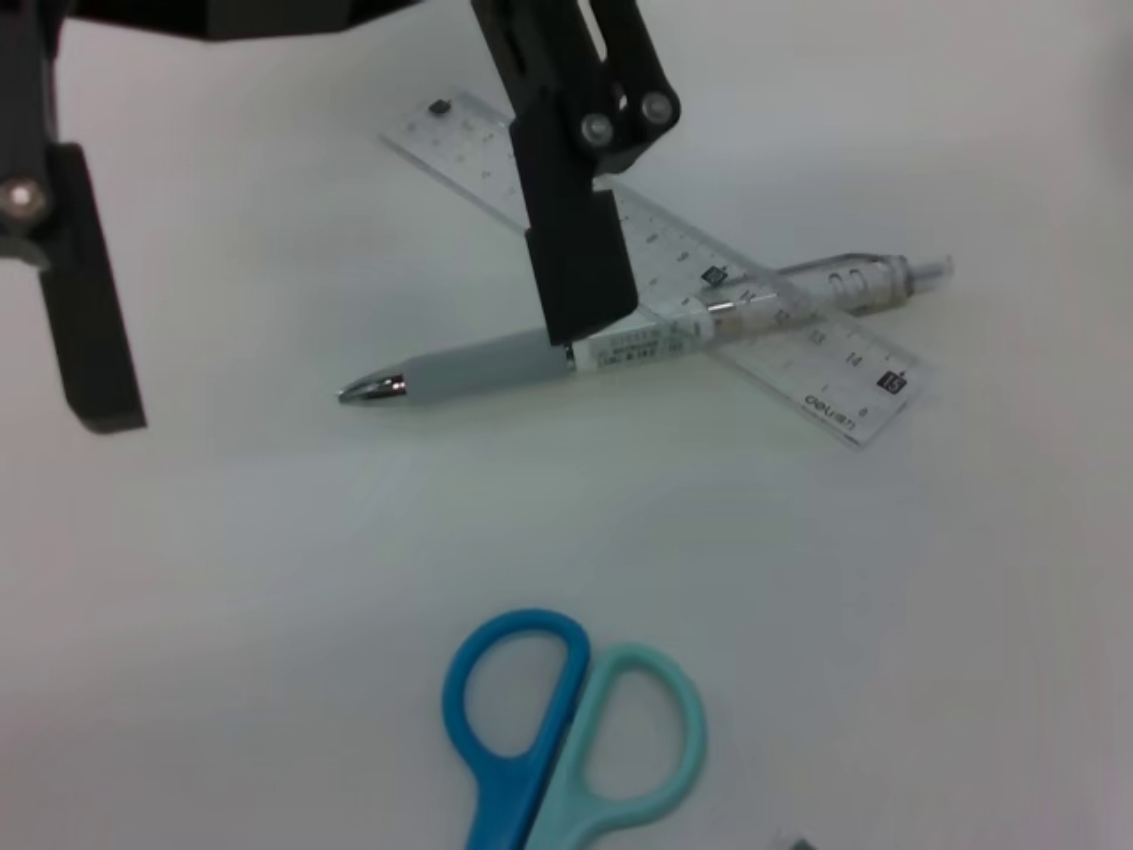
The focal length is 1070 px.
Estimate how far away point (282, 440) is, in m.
0.250
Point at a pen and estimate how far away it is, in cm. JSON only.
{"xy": [855, 282], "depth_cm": 25.3}
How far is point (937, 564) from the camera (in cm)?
22.6
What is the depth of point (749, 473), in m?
0.238
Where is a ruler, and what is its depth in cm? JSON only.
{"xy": [840, 372], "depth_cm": 24.9}
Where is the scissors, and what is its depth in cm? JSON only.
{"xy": [537, 804], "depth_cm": 20.5}
